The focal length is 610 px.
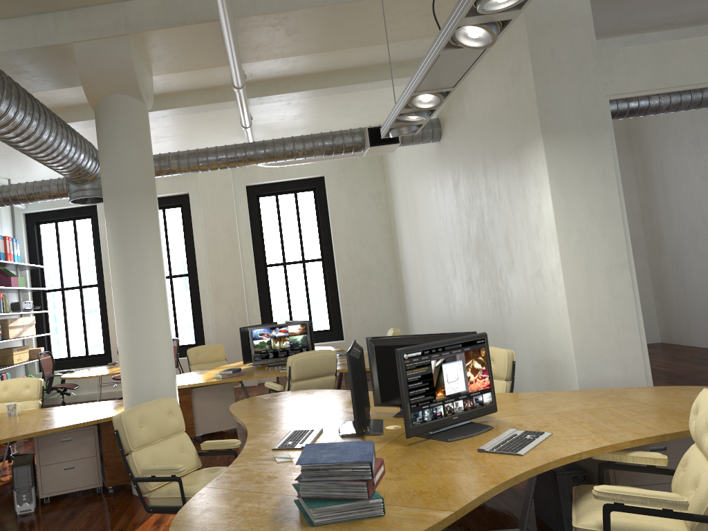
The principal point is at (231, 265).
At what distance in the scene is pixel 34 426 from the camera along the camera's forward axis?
556cm

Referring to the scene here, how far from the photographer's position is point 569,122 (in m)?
5.14

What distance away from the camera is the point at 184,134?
9.95 metres

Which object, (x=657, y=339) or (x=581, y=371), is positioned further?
(x=657, y=339)

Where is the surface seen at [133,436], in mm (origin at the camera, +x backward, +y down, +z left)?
(-4094, 1143, 657)

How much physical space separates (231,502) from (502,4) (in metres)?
2.61

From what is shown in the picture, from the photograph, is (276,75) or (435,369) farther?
(276,75)

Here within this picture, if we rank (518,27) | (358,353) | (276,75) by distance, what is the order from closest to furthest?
(358,353) → (518,27) → (276,75)

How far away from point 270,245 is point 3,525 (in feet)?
50.0

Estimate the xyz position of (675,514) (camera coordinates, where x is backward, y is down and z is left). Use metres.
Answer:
(-2.53, 1.03, -1.84)

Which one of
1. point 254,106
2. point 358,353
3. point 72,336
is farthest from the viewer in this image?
point 72,336

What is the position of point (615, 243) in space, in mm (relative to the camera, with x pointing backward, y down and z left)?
(-5062, -185, -3166)

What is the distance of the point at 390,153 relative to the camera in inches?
444

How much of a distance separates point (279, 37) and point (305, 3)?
590mm

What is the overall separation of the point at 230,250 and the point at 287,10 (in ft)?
22.8

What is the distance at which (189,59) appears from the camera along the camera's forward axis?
6201mm

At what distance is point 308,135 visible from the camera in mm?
8162

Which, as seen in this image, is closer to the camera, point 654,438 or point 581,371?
point 654,438

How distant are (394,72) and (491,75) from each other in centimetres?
199

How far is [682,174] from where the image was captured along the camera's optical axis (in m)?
10.4

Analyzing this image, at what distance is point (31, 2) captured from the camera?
17.5 ft

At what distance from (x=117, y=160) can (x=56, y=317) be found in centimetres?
1314

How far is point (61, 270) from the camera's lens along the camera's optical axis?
12.8 meters
